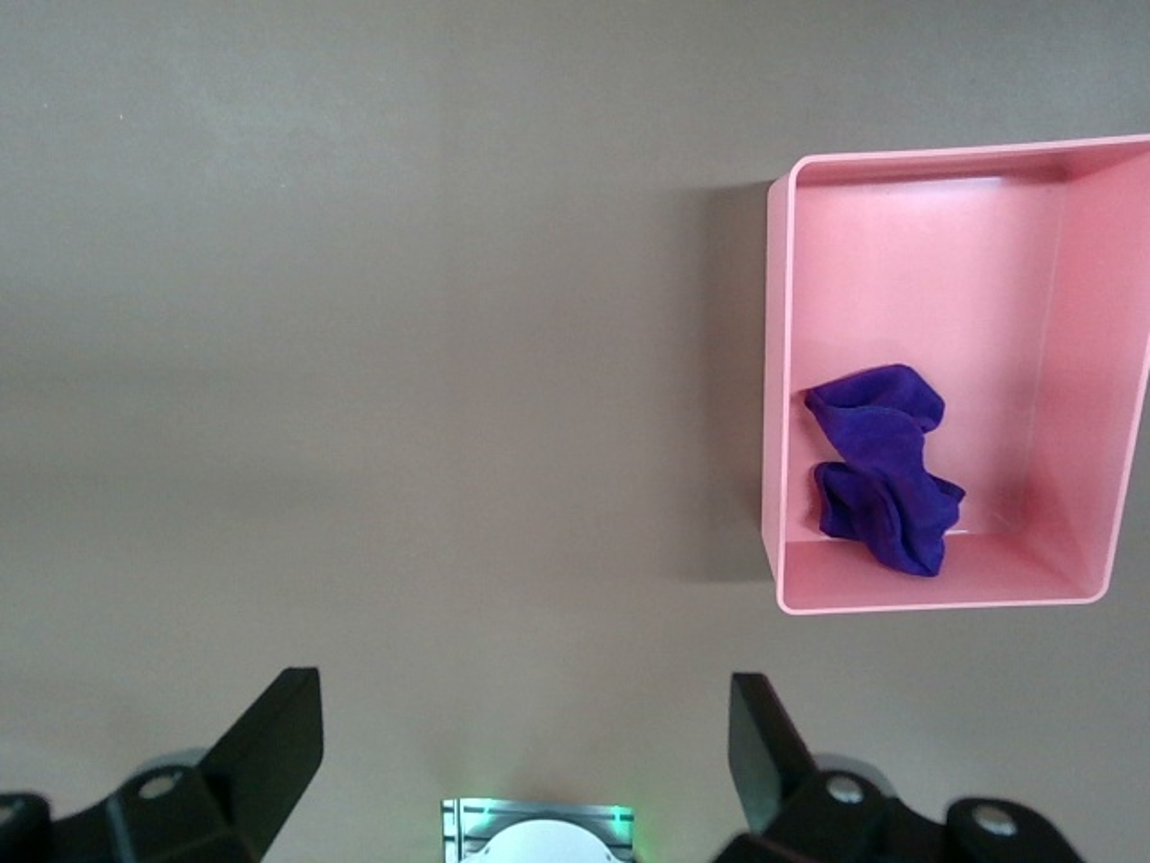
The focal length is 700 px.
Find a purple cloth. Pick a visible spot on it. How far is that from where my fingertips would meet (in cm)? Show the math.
Where the fingertips would meet: at (533, 687), depth ≈ 16.4 cm
Purple cloth: at (875, 414), depth ≈ 53.5 cm
Ahead = object depth - fingertip depth = 53.5 - 16.4 = 37.1 cm
Right of the fingertips ≈ 23.9 cm
Down from the fingertips ≈ -7.5 cm
Distance = √(ahead² + right² + down²) = √(37.1² + 23.9² + (-7.5)²) = 44.8 cm
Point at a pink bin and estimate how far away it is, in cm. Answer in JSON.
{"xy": [989, 268], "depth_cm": 53.6}
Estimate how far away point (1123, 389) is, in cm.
47.9
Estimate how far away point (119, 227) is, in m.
0.546
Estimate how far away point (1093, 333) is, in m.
0.503
